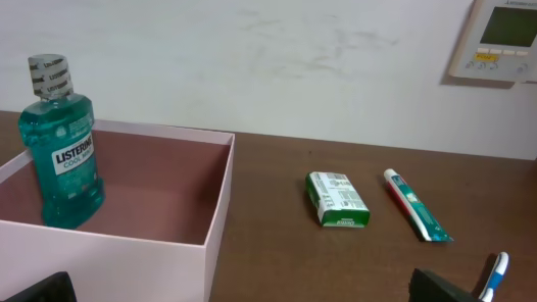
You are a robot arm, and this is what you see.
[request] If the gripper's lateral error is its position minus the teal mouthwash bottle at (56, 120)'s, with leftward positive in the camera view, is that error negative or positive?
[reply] negative
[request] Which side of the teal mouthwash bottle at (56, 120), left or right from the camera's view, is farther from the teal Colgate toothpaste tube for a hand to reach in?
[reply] left
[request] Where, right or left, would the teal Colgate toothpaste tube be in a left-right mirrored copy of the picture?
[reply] left
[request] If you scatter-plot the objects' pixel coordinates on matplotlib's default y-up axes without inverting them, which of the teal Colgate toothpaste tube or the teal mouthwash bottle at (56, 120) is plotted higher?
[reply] the teal Colgate toothpaste tube
